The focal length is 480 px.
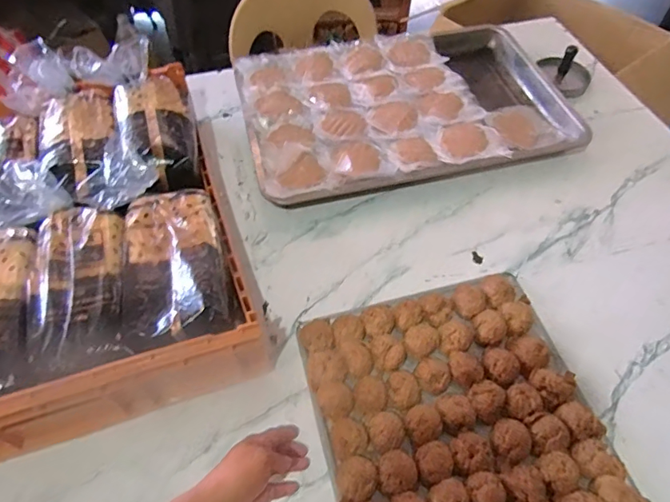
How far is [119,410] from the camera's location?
0.584m

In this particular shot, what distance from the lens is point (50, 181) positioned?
65.1 centimetres

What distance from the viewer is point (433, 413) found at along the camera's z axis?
22.35 inches

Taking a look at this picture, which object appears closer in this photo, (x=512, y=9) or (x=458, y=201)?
(x=458, y=201)

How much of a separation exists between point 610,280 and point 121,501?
2.347 ft

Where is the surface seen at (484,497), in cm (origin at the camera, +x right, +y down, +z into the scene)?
(16.3, 26.9, 51.9)

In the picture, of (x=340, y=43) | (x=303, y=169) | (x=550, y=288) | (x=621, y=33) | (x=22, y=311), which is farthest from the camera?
(x=621, y=33)

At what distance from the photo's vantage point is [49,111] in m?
0.754

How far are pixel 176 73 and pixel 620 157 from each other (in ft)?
2.629

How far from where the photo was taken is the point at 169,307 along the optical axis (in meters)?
0.535

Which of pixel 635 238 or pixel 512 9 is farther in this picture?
pixel 512 9

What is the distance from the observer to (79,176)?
0.676 metres

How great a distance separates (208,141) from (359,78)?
0.317 m

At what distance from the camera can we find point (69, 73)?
0.756m

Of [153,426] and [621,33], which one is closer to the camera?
[153,426]

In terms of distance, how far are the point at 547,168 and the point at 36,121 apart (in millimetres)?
869

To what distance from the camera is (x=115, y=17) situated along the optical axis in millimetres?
2203

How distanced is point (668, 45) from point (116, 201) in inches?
57.66

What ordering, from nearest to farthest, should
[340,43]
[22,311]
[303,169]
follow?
[22,311] < [303,169] < [340,43]

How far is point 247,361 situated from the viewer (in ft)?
2.028

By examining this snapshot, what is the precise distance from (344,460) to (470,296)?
0.919 feet

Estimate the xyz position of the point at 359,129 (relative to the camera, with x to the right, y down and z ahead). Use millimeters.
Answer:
(43, -216, 848)

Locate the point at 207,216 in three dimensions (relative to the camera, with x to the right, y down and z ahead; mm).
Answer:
(-168, -46, 625)
